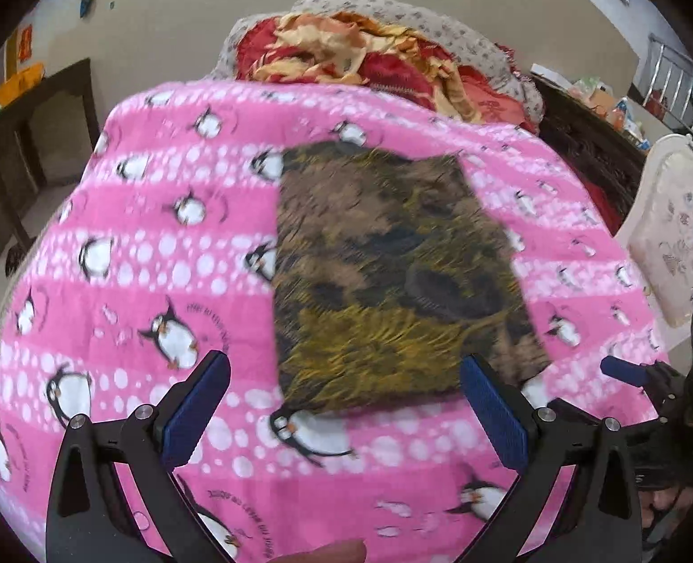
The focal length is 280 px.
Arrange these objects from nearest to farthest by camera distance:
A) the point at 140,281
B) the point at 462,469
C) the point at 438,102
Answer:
1. the point at 462,469
2. the point at 140,281
3. the point at 438,102

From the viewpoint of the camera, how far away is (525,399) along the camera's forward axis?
0.233 feet

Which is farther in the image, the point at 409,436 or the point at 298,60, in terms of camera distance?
the point at 298,60

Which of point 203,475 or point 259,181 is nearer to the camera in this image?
point 203,475

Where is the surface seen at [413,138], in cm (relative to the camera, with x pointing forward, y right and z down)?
(34.5, 9.5, -20.2)

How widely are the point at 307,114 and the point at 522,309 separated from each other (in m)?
0.342

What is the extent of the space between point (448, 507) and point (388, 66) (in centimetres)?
93.0

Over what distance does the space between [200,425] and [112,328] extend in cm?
16.2

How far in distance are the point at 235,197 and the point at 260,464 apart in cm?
25.0

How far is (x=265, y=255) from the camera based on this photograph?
234 millimetres

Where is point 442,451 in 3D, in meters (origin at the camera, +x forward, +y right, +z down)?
(0.157, 0.067, 0.118)

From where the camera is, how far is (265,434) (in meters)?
0.152

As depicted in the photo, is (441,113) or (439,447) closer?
(439,447)

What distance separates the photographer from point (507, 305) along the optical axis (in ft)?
0.666

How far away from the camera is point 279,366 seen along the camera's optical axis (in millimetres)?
165

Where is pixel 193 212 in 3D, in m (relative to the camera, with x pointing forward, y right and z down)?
(0.243, -0.155, -0.070)

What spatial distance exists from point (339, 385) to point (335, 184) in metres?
0.187

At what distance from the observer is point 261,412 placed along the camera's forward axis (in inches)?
6.30

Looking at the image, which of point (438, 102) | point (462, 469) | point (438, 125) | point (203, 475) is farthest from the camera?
point (438, 102)

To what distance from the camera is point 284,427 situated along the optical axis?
0.157 meters

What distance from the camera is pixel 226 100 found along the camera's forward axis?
288 millimetres

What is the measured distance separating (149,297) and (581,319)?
1.507 ft

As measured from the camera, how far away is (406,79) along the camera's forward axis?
646 mm
